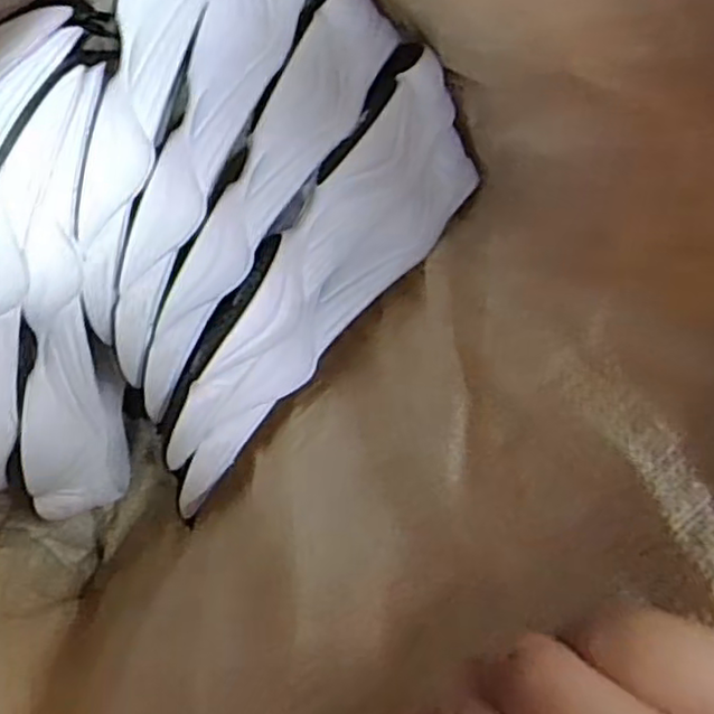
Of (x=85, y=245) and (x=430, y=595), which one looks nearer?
(x=430, y=595)

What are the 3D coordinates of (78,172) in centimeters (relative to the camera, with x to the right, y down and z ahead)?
(-14.9, -9.9, 38.5)

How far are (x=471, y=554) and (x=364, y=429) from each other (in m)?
0.118

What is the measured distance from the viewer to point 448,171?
17.47 inches

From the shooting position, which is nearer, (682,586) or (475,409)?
(682,586)

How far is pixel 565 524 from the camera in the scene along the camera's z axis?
232mm

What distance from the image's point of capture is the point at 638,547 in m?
0.203

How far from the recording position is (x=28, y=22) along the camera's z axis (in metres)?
0.362

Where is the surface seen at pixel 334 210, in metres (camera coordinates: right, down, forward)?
(-0.013, -0.083, 0.413)

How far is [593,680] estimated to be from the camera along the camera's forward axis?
0.533 feet

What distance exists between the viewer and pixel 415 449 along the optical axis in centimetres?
32.1

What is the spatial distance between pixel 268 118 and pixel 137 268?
11.2 centimetres

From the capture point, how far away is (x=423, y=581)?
10.20 inches

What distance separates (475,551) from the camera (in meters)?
0.255

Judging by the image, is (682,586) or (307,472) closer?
(682,586)

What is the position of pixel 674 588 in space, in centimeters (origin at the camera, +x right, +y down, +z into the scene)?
(7.5, 5.4, 18.8)

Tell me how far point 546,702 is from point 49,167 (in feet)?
1.103

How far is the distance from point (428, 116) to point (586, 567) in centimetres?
28.3

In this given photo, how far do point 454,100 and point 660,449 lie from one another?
11.70 inches

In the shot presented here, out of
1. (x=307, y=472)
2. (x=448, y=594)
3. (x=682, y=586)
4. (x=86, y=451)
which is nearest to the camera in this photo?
(x=682, y=586)

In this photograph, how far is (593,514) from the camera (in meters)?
0.224

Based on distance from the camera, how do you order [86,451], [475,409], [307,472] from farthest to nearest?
[86,451], [307,472], [475,409]

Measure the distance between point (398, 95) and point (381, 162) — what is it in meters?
0.038
